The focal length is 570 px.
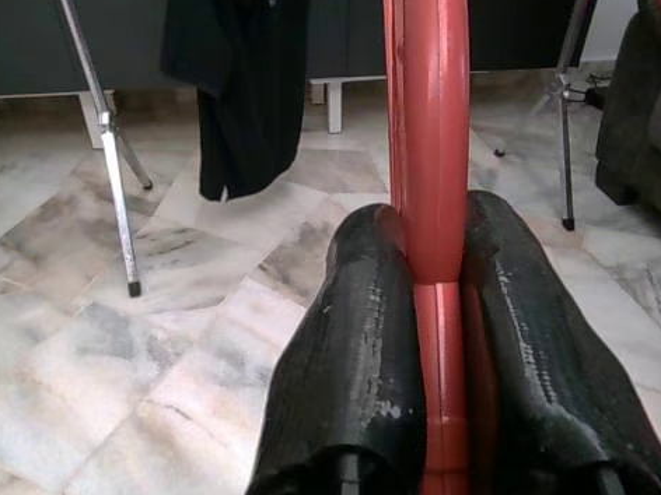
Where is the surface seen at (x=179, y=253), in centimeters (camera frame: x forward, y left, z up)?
(130.2, 34.3, -1.5)

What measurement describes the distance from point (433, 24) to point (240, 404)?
95.6 cm

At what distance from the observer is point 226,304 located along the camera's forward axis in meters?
1.165

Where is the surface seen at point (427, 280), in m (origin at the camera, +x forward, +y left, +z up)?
(0.076, -0.013, -0.004)

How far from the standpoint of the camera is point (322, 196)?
1487 mm

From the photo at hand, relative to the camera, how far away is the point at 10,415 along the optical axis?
951mm

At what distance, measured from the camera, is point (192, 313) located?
1143 millimetres

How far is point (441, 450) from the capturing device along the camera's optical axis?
68 millimetres

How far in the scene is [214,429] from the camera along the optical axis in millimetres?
927

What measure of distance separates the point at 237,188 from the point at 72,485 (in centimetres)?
66.8

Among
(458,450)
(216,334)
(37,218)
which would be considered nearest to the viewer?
(458,450)

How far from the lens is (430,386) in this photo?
0.232 feet

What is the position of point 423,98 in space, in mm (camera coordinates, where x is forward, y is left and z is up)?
(76, -12, 20)

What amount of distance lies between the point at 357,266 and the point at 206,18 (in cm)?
100.2

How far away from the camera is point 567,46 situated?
1334 mm

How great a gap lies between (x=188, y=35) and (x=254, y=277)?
1.640 ft

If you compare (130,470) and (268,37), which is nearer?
(130,470)

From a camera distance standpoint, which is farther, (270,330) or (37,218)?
(37,218)

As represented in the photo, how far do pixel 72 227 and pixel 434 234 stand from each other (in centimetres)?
145.4

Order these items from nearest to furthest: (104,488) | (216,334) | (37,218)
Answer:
(104,488) < (216,334) < (37,218)

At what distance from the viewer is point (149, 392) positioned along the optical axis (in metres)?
0.989

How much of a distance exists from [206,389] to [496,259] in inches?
38.56

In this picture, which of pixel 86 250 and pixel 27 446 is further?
pixel 86 250
